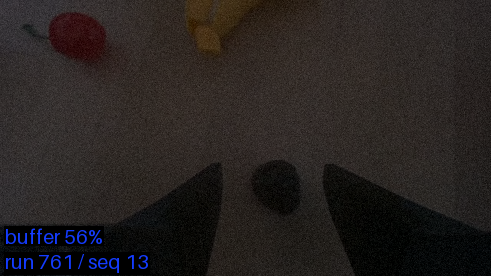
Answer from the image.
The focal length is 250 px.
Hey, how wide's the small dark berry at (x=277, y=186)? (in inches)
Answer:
approx. 1.0 inches
